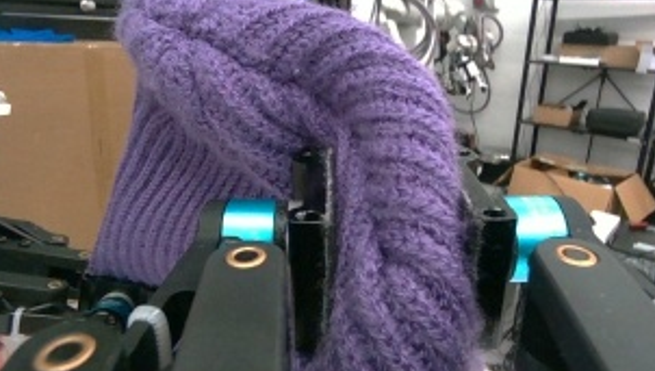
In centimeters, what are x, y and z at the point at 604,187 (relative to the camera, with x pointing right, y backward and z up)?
(133.2, -224.7, -1.0)

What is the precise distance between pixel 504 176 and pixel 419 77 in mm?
3146

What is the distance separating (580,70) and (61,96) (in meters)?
2.910

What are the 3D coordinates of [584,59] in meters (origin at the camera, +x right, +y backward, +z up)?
(1.493, -2.676, 0.731)

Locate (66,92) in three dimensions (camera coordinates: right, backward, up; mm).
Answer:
(-827, -1481, 296)

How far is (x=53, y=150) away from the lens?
4.934 feet

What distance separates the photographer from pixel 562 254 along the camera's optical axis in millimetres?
71

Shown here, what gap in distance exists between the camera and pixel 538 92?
122.85 inches

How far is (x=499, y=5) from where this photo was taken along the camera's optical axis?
3125 mm

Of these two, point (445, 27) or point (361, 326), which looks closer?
point (361, 326)

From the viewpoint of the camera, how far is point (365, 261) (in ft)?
0.262

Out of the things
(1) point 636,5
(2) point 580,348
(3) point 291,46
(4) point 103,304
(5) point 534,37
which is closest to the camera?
(2) point 580,348

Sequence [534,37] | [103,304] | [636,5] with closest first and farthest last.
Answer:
[103,304]
[636,5]
[534,37]

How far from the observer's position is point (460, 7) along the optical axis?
3167 millimetres

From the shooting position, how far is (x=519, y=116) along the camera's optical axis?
2.961 m

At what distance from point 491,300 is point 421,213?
20mm

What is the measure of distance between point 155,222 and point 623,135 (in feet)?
9.795

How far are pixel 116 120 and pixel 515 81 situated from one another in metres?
2.570

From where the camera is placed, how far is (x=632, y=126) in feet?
8.419

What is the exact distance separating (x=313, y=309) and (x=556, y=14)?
3.397 m

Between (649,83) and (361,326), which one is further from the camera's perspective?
(649,83)

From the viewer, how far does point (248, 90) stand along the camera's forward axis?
0.346ft

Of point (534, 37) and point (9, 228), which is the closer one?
point (9, 228)
